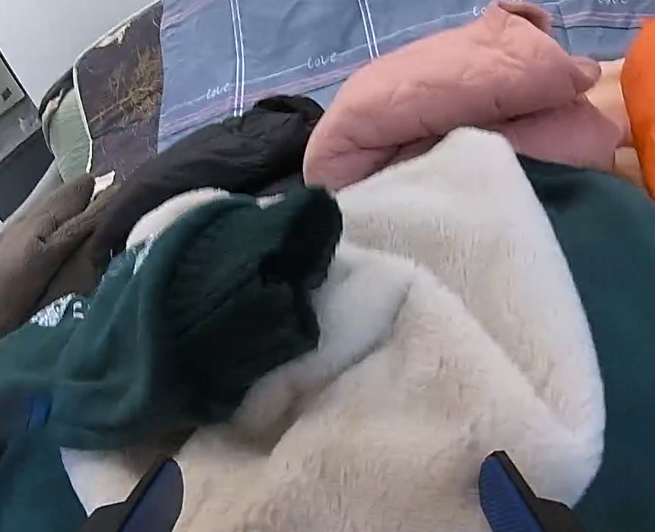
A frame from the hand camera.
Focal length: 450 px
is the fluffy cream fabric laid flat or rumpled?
It's rumpled, with folds across it.
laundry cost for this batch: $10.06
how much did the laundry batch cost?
$10.06
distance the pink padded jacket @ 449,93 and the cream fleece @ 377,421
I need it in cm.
20.9 centimetres
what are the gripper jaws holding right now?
Nothing appears to be gripped; the jaws are apart over the fluffy cream fabric.
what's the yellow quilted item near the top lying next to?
The quilted item near the top is pink, not yellow, and it's next to a black item.
